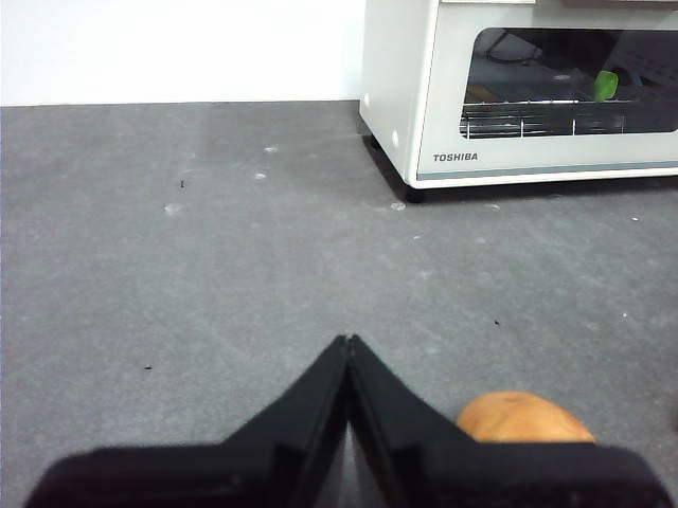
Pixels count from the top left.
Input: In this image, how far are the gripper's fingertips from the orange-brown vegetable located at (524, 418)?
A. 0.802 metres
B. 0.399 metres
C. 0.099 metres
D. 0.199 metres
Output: C
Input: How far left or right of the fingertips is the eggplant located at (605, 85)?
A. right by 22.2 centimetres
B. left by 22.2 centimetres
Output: A
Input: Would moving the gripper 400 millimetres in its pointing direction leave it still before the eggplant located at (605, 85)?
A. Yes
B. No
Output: B
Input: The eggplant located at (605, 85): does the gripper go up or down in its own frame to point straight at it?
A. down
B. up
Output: B
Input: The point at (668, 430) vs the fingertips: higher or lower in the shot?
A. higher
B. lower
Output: B
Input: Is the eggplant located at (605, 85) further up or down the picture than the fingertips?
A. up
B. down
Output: A
